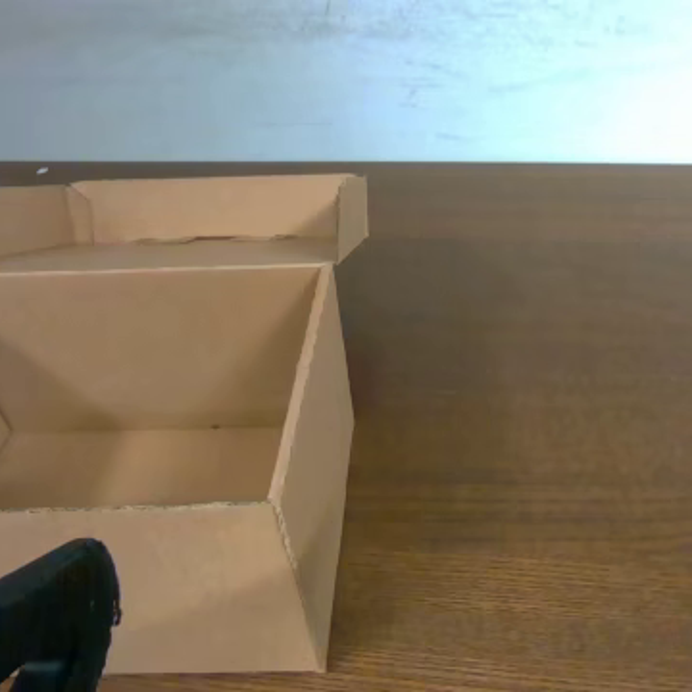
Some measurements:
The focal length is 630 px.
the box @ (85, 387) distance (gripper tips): 286mm
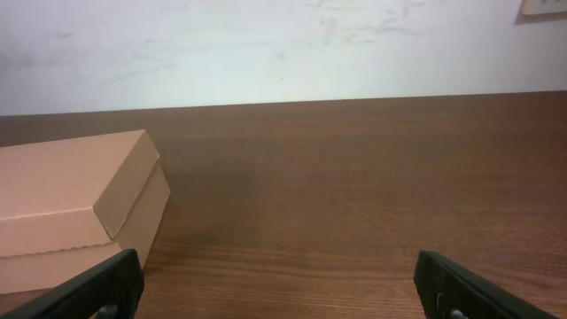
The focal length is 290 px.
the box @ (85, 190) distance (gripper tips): 229mm
